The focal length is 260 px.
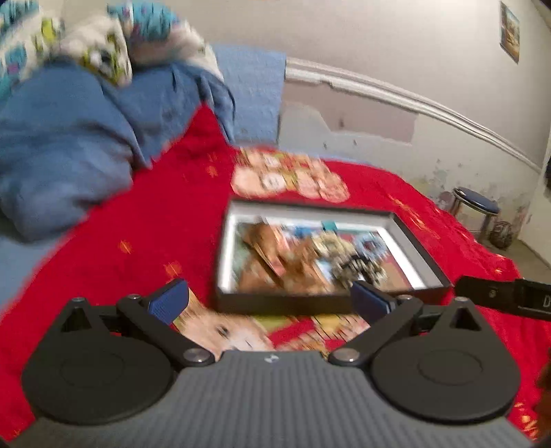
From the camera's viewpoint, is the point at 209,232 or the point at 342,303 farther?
the point at 209,232

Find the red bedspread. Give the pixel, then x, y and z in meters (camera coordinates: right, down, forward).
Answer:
(113, 248), at (-0.220, 0.040, 0.307)

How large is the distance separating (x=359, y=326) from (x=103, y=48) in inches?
27.17

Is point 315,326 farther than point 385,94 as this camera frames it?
No

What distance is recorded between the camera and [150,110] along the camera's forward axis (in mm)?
569

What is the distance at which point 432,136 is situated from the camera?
1152 millimetres

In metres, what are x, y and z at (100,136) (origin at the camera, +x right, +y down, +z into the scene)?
(-0.313, -0.151, 0.374)

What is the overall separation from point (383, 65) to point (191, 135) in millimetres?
923

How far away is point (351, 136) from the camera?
3.613 ft

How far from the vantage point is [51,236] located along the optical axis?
0.30 m

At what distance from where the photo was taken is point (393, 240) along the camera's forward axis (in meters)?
0.45

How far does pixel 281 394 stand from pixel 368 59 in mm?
1243

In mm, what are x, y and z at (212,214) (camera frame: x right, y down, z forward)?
(-103, -9, 436)

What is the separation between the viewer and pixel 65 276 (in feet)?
0.79

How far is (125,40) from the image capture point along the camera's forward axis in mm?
434

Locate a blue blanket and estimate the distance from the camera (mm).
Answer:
[61,151], 307 mm

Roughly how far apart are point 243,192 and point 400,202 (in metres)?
0.40

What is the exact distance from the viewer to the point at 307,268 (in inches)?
11.18

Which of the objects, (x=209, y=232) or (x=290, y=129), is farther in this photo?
(x=290, y=129)

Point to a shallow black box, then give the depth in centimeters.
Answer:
(240, 299), 25.0 centimeters
